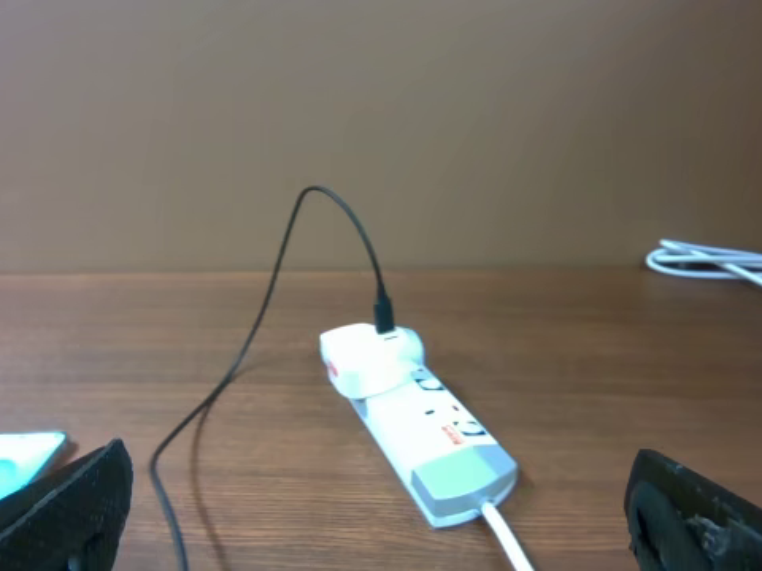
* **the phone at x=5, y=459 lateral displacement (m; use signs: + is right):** -0.259
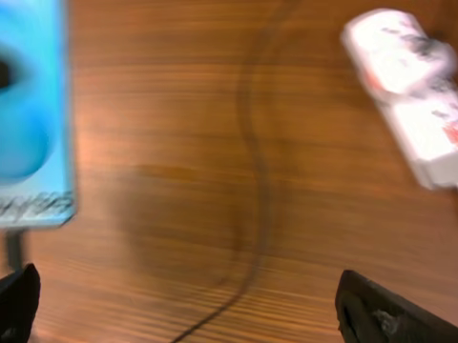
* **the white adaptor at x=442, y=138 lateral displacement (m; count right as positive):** 0.261
